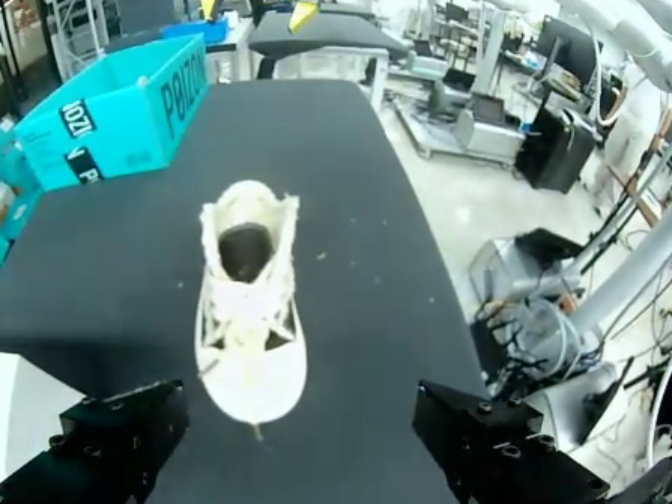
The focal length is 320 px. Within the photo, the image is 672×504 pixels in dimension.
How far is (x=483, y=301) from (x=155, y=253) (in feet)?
3.380

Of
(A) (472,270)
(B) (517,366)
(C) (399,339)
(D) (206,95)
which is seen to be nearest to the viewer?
(C) (399,339)

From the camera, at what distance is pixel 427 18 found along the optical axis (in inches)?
111.02

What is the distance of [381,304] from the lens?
1.120 feet

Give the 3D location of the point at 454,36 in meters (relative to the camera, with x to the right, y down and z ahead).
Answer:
(1.389, -2.403, 2.779)

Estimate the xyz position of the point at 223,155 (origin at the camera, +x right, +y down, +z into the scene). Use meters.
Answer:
(-0.181, -0.162, 0.485)

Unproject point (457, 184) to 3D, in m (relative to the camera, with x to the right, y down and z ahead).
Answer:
(0.752, -0.420, 1.828)

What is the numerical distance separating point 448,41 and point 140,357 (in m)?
3.771

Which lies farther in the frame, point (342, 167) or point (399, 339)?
point (342, 167)

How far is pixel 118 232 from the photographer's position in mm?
357

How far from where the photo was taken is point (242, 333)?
233 millimetres

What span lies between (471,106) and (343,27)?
0.926 m

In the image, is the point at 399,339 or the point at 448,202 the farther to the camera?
the point at 448,202

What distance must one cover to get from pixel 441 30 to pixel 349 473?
398.3 centimetres

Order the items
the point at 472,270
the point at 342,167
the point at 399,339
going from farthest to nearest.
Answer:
the point at 472,270, the point at 342,167, the point at 399,339

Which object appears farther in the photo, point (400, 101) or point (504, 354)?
point (400, 101)

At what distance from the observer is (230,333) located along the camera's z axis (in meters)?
0.231

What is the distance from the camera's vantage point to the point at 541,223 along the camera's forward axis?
1763 mm

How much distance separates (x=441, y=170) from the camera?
1.889 m

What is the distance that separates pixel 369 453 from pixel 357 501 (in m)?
0.046

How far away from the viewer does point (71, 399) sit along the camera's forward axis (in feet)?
0.563

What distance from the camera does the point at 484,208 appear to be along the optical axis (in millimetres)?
1722

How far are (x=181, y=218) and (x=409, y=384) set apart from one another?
1.122 ft
